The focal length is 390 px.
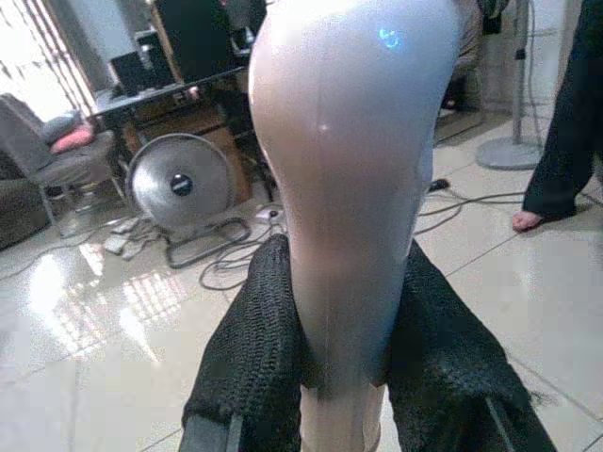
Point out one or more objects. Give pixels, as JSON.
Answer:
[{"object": "handle", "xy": [349, 187]}]

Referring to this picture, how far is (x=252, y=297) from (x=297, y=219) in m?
0.017

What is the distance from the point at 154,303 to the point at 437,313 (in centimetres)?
140.4

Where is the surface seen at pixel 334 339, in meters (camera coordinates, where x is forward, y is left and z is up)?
(0.065, -0.005, -0.019)

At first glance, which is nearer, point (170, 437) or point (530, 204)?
point (170, 437)

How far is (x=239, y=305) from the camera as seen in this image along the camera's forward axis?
0.066 m

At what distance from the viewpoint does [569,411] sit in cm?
78.7

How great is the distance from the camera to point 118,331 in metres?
1.252

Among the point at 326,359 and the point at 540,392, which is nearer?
the point at 326,359

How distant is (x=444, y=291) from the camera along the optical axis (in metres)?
0.070

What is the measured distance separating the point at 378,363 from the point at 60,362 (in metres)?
1.425

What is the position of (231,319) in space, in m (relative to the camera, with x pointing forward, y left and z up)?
(0.065, 0.012, -0.016)

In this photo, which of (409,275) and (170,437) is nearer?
(409,275)

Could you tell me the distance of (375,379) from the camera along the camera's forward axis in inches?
2.97

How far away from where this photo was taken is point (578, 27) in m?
1.003

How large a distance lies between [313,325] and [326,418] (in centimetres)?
3.1

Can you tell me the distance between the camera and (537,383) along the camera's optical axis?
2.750 ft

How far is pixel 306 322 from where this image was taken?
6.5 centimetres
